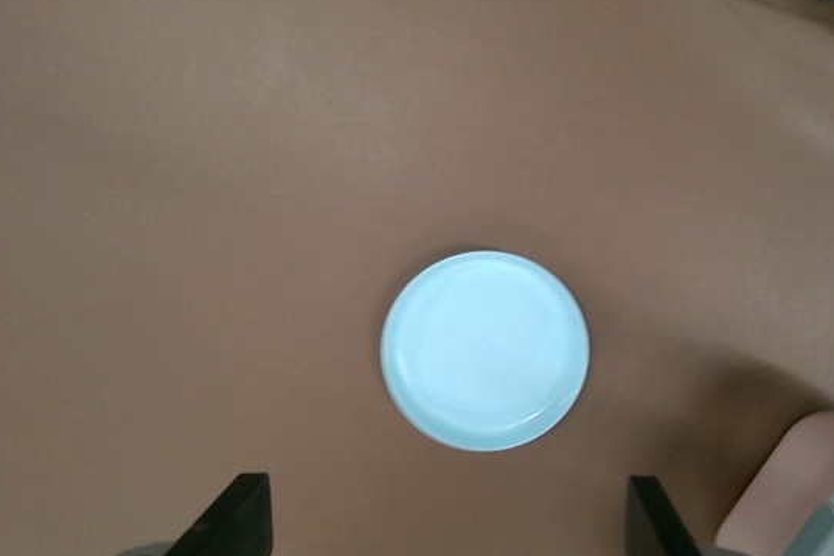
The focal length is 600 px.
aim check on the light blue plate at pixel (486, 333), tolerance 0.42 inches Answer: no
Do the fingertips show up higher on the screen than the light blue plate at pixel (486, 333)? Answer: no
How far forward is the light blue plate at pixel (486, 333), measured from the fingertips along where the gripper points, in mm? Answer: 392 millimeters
